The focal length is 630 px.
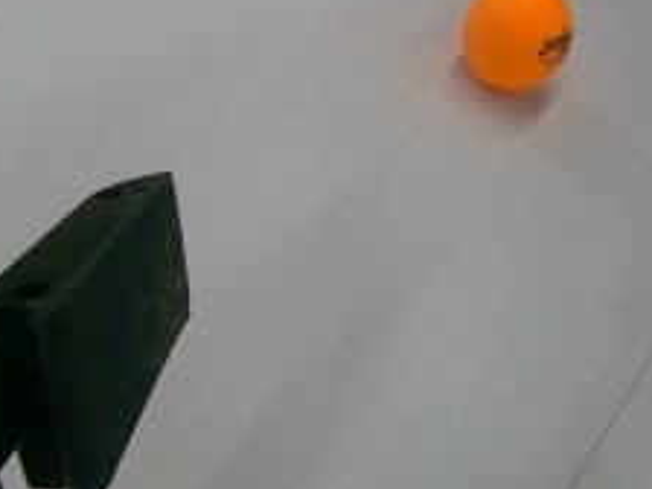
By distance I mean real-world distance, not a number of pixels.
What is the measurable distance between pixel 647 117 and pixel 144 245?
228mm

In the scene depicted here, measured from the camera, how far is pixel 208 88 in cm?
22.3

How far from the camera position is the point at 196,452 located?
0.532 ft

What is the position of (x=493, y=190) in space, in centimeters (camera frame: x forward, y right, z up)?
(21.8, 5.9, 1.9)

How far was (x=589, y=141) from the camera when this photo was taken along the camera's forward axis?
238 mm

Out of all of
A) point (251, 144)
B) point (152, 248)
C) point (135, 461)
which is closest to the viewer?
point (152, 248)

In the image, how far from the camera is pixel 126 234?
0.286ft

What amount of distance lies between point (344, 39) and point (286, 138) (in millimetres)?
55

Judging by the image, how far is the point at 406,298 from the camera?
19.2 centimetres

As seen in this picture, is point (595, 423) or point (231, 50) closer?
point (595, 423)

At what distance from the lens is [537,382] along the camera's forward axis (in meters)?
0.18

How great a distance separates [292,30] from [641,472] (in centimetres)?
19.3

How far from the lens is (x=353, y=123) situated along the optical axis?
0.22 metres

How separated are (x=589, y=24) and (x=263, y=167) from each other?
168 mm

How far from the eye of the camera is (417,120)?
0.753ft

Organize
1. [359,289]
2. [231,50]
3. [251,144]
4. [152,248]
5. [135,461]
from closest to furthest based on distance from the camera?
1. [152,248]
2. [135,461]
3. [359,289]
4. [251,144]
5. [231,50]

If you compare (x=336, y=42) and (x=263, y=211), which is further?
(x=336, y=42)

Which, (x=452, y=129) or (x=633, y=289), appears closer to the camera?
(x=633, y=289)

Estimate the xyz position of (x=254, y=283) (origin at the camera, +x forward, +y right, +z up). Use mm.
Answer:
(188, -20, -12)

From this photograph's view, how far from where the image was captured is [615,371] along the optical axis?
189 millimetres

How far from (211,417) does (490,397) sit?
3.10 inches

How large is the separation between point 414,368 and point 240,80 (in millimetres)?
118

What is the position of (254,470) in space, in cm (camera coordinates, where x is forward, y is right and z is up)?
(16.2, -1.8, -5.8)
